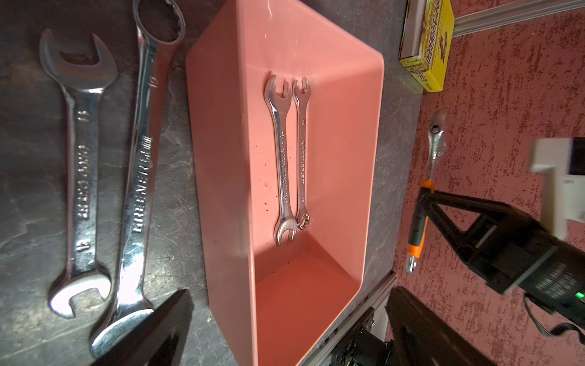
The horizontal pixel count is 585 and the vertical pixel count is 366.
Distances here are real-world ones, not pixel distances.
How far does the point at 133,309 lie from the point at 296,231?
0.574 feet

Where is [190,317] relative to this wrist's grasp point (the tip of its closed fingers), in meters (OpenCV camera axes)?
(-0.047, 0.010, 0.001)

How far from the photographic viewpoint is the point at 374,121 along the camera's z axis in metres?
0.205

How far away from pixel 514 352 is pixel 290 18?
882 mm

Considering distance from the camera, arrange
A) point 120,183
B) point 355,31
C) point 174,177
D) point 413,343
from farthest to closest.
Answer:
1. point 355,31
2. point 174,177
3. point 120,183
4. point 413,343

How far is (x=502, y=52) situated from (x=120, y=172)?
0.848 metres

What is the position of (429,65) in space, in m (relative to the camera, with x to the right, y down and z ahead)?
(0.319, -0.247, 0.468)

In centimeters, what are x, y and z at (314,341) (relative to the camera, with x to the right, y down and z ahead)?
(2.2, 13.4, 18.3)

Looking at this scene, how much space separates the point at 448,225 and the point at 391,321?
0.210m

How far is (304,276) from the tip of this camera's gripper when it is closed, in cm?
16.9

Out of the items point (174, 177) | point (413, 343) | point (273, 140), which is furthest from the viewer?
point (273, 140)

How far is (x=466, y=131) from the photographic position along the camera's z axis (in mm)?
595

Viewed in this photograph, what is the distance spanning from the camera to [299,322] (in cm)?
19.9

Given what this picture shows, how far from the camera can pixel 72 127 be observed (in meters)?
0.112

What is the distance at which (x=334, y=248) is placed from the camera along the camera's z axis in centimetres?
25.6

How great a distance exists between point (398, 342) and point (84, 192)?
0.589 ft

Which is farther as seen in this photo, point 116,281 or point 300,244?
point 300,244

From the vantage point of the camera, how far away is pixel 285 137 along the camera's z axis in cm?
23.4

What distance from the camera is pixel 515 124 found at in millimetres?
530

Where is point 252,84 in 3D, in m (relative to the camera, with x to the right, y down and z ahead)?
(-0.035, -0.085, 0.193)

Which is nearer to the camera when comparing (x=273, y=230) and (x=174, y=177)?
(x=174, y=177)

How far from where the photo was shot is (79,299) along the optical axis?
0.418 ft

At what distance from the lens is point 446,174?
62.8cm

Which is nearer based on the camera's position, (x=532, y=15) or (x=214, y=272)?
(x=214, y=272)

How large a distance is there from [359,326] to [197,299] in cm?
45.5

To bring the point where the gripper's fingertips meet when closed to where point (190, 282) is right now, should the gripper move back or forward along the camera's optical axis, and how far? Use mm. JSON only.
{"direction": "forward", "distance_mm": 84}

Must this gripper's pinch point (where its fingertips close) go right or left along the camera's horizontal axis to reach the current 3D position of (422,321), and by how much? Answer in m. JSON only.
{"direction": "right", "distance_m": 0.047}
